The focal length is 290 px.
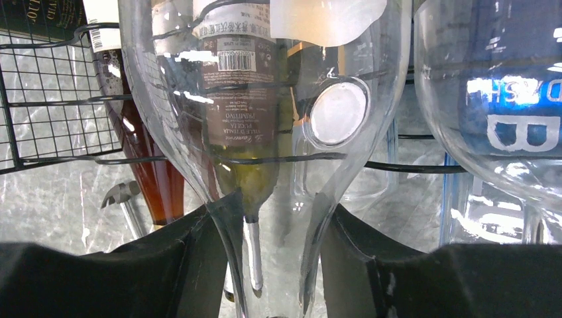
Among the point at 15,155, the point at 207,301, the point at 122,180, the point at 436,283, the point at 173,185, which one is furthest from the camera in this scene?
the point at 122,180

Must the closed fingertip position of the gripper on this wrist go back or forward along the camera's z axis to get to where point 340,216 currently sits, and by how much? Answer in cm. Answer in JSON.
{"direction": "back", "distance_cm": 5.0}

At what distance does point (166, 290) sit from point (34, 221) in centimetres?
54.7

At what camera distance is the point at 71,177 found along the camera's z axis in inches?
15.68

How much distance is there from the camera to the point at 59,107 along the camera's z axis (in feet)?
1.240

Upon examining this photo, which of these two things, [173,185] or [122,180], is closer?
[173,185]

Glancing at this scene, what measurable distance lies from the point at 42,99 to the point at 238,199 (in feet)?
1.432

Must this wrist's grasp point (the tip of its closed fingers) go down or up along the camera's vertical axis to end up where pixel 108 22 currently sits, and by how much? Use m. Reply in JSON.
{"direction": "up", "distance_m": 0.121}

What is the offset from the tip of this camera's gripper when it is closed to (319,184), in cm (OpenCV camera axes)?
(1.7, -0.9, -4.6)

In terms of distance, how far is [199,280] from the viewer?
0.088 m

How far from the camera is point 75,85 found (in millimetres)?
358

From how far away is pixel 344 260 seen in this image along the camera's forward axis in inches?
2.83

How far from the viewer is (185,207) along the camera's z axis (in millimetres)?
290

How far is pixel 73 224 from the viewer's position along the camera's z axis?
419 millimetres

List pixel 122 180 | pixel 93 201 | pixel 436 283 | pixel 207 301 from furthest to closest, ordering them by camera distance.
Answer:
pixel 93 201
pixel 122 180
pixel 207 301
pixel 436 283

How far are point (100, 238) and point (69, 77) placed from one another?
0.219 m

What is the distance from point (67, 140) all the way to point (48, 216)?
146 mm

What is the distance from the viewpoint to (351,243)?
76 millimetres

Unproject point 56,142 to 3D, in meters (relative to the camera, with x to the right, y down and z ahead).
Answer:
(-0.320, -0.021, 0.395)

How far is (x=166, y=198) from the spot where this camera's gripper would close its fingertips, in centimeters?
16.2

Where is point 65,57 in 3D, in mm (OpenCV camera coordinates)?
(-275, -124, 354)

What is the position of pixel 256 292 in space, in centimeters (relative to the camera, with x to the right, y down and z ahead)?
(-1.1, 5.1, 10.8)

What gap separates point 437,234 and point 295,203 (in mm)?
190

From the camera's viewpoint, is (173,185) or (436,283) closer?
(436,283)

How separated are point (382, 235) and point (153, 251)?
6.2 cm

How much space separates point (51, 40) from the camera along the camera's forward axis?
0.886 feet
